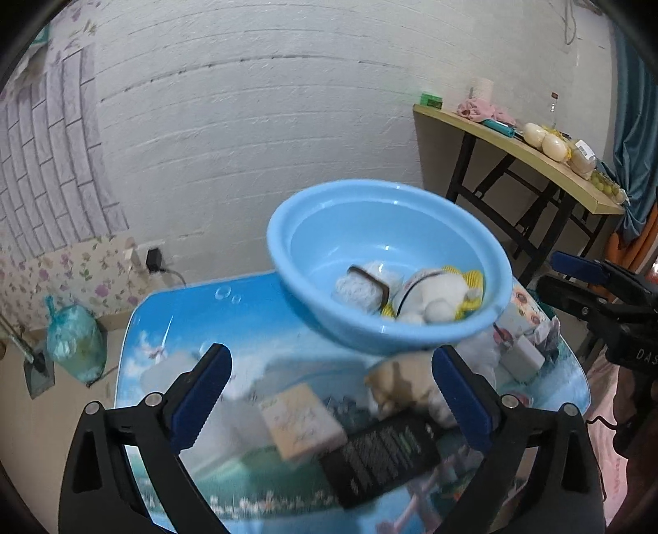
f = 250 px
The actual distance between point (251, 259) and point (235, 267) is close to 0.066 metres.
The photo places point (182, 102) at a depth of 0.419 metres.
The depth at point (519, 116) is 0.700 metres.
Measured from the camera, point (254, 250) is 0.806 metres away.
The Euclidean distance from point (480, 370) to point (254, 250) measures 0.747 metres.
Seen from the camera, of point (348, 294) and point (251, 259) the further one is point (251, 259).
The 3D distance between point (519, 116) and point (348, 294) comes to 1.155 metres.
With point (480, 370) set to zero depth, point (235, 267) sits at 0.634 metres.
